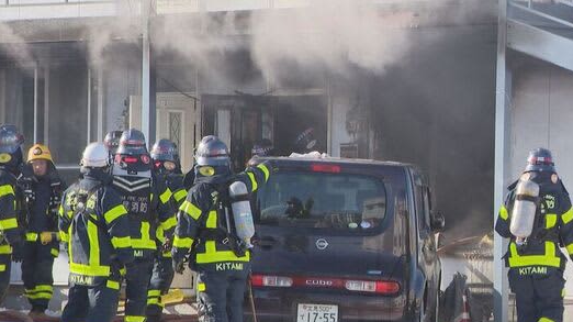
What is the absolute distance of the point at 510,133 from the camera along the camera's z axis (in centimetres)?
2738

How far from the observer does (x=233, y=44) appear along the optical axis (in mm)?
28425

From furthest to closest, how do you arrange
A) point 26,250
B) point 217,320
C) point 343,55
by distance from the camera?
point 343,55 > point 26,250 > point 217,320

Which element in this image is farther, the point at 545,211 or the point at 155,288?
the point at 155,288

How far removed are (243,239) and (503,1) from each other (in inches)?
369

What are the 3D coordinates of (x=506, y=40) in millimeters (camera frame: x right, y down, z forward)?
(2453, -1346, 25334)

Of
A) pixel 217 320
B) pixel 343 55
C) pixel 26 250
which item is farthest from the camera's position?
pixel 343 55

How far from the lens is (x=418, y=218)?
1932 cm

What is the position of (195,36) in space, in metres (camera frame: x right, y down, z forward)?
(-1.11, -1.52, 27.86)

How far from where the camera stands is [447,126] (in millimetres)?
31694

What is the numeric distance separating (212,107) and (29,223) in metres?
10.5

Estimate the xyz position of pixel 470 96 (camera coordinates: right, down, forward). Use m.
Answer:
(2.52, -0.89, 31.10)

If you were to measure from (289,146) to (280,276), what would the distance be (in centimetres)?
1403

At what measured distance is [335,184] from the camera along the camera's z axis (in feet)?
62.2

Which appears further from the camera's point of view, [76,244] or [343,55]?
[343,55]

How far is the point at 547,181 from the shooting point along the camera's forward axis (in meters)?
18.6

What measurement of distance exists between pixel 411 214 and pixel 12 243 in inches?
130

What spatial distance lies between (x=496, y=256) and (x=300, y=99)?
24.6 ft

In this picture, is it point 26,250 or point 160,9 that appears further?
point 160,9

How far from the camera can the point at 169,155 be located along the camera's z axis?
23459 millimetres

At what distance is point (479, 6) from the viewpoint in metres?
25.2

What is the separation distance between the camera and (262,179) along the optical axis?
17.1 meters

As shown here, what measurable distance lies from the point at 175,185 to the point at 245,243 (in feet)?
14.9
